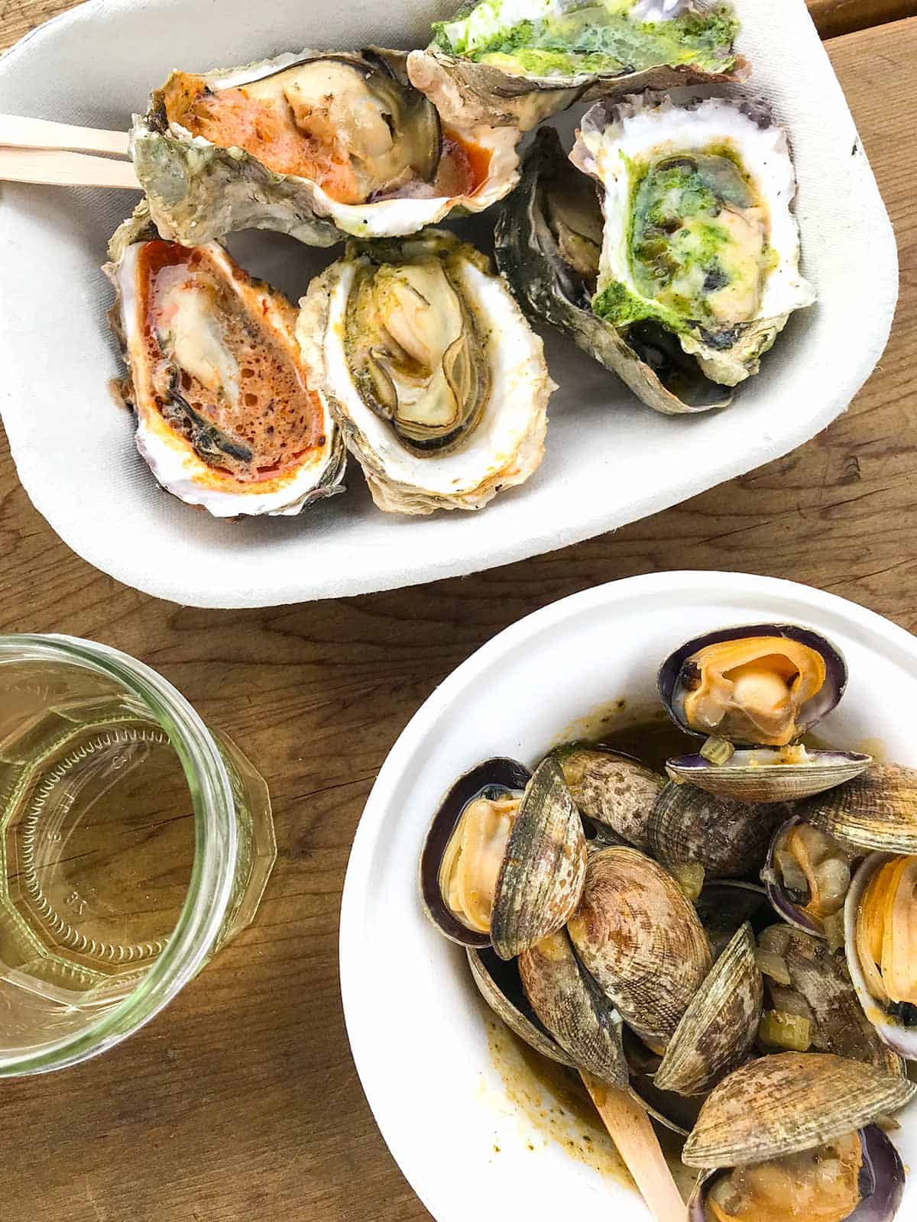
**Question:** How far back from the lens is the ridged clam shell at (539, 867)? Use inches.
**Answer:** 11.9

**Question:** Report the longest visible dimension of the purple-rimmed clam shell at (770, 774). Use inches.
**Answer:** 1.7

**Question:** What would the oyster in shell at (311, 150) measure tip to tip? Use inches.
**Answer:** 3.7

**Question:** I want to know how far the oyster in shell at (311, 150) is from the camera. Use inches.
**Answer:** 13.7

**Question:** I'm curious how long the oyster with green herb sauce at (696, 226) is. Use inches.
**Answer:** 2.9

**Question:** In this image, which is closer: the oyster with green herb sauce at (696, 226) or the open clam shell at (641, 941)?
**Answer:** open clam shell

